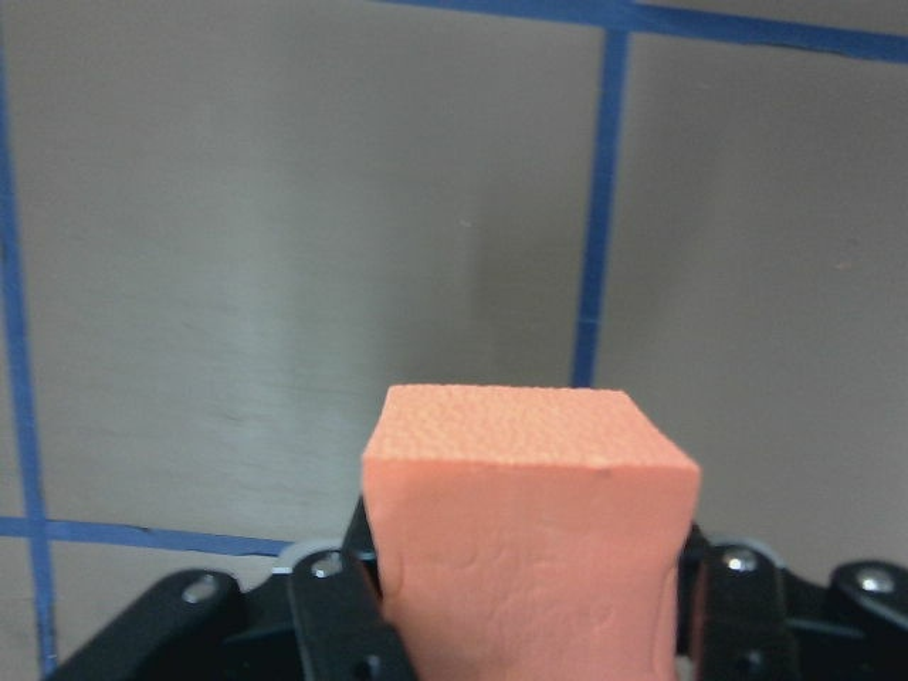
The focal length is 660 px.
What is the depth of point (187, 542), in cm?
30.2
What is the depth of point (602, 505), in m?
0.12
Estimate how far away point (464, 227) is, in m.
0.27
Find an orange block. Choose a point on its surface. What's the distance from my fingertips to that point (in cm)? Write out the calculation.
Where the fingertips would meet: at (513, 499), depth ~ 15.9 cm
Orange block: at (531, 510), depth ~ 12.1 cm
Forward = object depth - fingertip depth = 12.1 - 15.9 = -3.8 cm
Right of the fingertips ~ 0.1 cm
Down from the fingertips ~ -0.7 cm
Straight-line distance = sqrt(forward**2 + right**2 + down**2) = sqrt((-3.8)**2 + 0.1**2 + (-0.7)**2) = 3.9 cm
